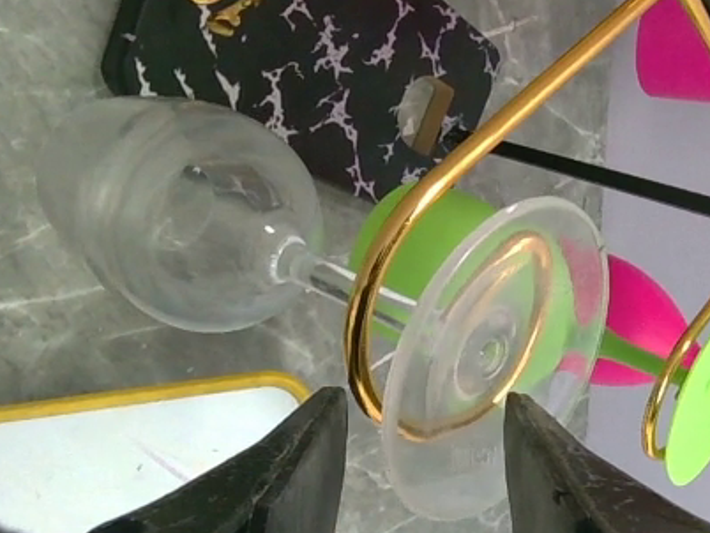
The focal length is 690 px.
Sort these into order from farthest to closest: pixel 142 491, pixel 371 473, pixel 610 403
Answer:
pixel 610 403, pixel 371 473, pixel 142 491

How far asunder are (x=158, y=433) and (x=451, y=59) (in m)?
0.313

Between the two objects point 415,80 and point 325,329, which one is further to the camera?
point 325,329

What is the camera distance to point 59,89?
0.345m

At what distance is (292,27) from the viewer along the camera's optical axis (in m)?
0.393

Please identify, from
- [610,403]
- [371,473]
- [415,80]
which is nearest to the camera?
[415,80]

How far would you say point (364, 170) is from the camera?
461mm

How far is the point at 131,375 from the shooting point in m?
0.417

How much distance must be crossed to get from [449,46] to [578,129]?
9.11 inches

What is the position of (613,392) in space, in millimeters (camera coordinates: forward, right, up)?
(837, 327, -159)

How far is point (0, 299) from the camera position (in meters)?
0.356

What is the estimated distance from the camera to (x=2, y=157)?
1.111 feet

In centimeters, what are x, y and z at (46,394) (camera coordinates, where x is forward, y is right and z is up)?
(38.6, -16.5, -7.0)

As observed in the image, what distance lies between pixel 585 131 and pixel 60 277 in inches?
19.32

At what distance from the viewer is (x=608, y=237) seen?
74.9 centimetres

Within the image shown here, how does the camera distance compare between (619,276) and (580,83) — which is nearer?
(619,276)

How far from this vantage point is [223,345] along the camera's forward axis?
455mm

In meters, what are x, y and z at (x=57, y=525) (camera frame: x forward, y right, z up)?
(0.328, -0.138, -0.121)

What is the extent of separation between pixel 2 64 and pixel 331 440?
0.901ft

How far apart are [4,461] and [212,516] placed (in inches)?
10.62

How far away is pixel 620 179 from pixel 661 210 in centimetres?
31.0

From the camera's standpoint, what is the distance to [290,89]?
0.405 meters

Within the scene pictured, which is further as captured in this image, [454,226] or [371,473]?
[371,473]
